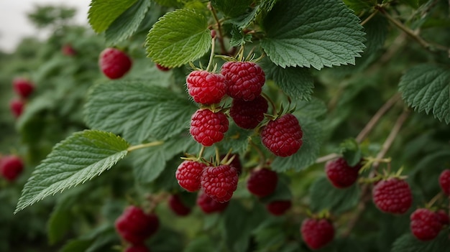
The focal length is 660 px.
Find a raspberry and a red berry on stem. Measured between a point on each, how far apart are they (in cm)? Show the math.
Raspberry: at (243, 80), depth ≈ 27.9 cm
Red berry on stem: at (282, 136), depth ≈ 29.3 cm
Difference across the image ≈ 3.0 cm
Depth difference = 29.3 - 27.9 = 1.4 cm
Distance = √(difference across the image² + depth difference²) = √(3.0² + 1.4²) = 3.3 cm
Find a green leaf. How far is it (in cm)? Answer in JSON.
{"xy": [73, 164], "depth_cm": 31.6}
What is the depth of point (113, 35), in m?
0.342
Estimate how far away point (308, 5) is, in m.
0.301
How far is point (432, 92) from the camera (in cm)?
32.7
